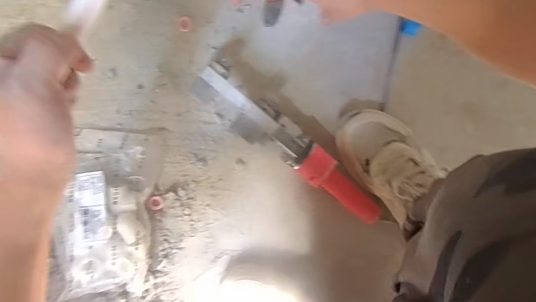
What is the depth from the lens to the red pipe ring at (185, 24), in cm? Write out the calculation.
Edge pixels: (185, 15), (185, 32)
True size across the view ≈ 2.5 cm
Apparent size = 32 - 15 = 17 px
Focal length ≈ 360 px
Depth = focal length × true size / apparent size = 360 × 2.5 / 17 = 52.9 cm
